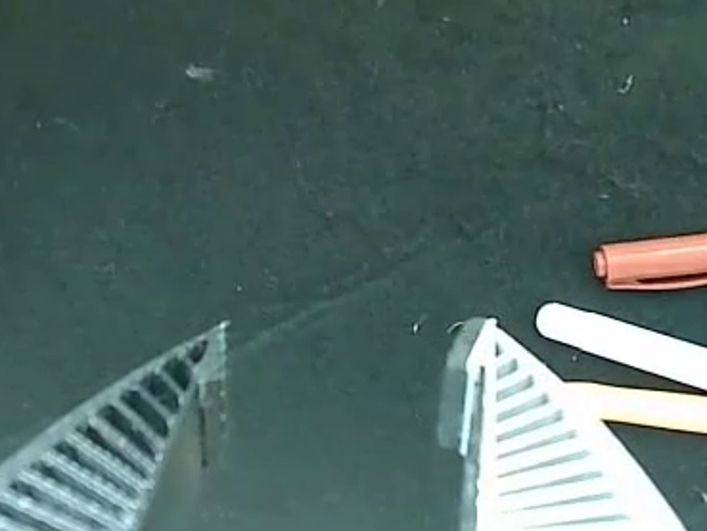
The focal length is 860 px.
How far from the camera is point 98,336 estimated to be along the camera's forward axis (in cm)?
31.9

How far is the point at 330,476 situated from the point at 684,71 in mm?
183

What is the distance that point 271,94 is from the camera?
31.1cm

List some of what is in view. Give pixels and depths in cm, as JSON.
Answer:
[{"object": "brown marker", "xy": [673, 259], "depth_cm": 28.6}]

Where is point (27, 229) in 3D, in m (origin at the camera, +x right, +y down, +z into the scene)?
(-0.124, -0.014, 0.324)

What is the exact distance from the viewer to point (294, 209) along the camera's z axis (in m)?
0.309

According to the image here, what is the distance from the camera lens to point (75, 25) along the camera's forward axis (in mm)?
322

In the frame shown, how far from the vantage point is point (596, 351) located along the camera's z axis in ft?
0.959

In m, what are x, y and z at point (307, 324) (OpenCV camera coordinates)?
(-0.016, 0.021, 0.310)

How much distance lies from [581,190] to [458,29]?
0.070m

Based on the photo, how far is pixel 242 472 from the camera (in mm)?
314

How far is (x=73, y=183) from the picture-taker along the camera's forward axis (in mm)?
322

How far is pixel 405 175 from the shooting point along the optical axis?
303 mm

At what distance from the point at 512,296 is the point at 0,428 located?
0.195 metres

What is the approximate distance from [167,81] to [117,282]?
7.7 cm
